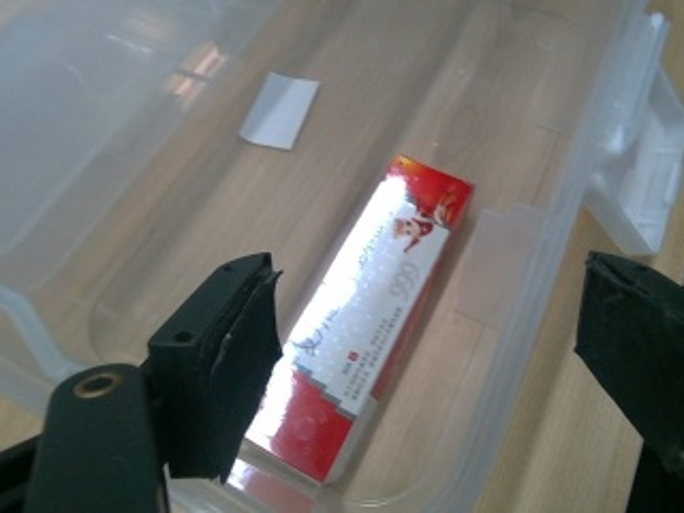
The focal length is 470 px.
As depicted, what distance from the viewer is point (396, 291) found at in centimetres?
19.6

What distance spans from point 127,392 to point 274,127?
0.23 metres

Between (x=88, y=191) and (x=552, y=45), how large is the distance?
29.2cm

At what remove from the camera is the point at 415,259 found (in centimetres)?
20.2

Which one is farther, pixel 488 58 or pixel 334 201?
pixel 488 58

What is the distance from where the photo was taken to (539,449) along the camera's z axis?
18.5 cm

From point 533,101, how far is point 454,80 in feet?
0.16

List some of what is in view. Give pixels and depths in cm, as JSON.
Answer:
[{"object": "wall", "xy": [533, 311], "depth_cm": 21.2}, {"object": "carton", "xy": [375, 311], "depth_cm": 19.3}]

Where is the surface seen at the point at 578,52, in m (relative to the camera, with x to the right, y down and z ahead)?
(0.149, -0.129, 0.280)

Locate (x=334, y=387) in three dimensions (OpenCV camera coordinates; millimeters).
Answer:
(-3, 51, 182)

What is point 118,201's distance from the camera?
26.3cm

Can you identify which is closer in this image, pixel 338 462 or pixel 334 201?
pixel 338 462

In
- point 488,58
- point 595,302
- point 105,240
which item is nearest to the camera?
point 595,302

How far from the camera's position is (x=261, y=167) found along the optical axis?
0.26m

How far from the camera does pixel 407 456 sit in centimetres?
19.1

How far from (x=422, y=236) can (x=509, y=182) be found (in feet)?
0.24

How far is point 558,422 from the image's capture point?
189 millimetres

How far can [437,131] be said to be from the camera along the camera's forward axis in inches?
10.39
